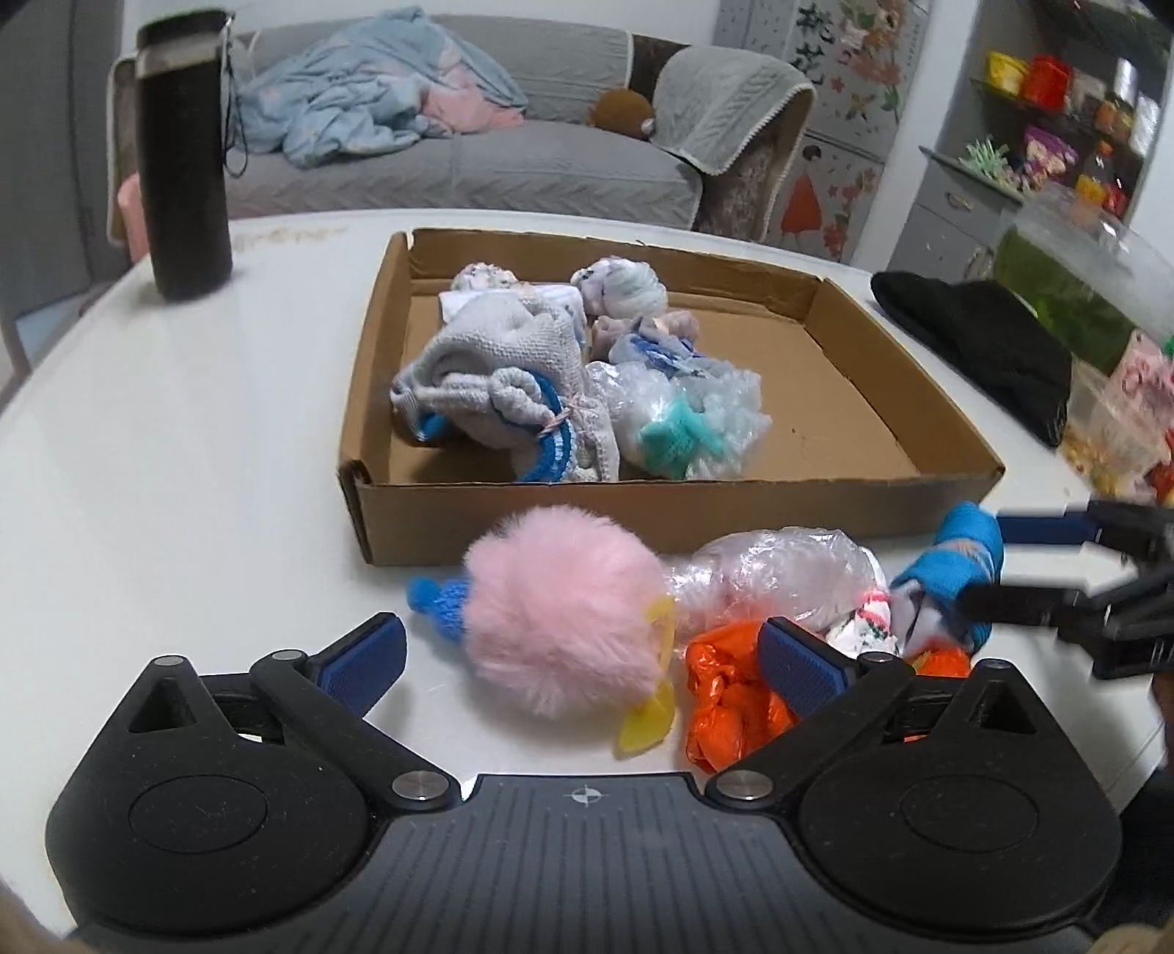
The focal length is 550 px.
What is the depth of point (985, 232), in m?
1.066
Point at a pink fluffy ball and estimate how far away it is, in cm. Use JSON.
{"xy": [564, 591], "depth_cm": 14.0}
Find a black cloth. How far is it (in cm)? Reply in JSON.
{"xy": [976, 326], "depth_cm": 43.2}
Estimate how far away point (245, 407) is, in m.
0.249
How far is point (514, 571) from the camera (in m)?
0.144
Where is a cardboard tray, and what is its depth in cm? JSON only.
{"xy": [866, 448], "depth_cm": 30.6}
